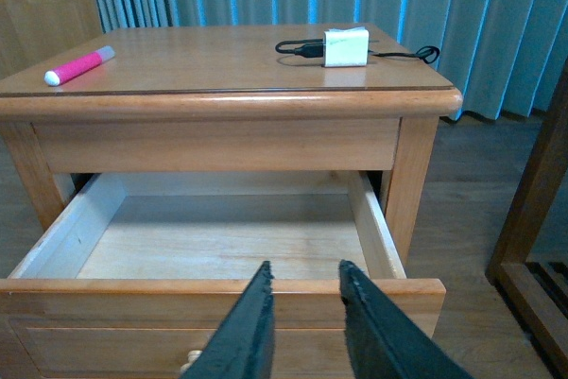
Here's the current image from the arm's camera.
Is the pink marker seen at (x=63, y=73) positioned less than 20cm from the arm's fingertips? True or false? False.
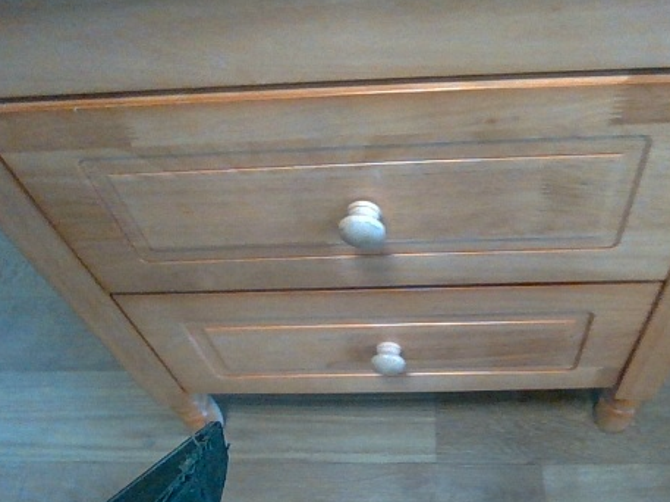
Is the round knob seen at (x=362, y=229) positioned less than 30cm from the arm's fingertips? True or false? True.
